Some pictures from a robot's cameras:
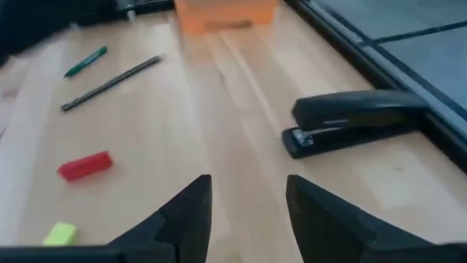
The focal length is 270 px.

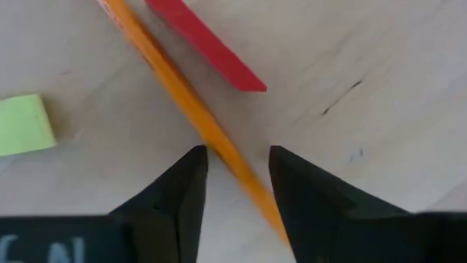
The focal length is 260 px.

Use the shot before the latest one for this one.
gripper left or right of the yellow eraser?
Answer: right
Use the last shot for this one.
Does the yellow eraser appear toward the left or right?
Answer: left
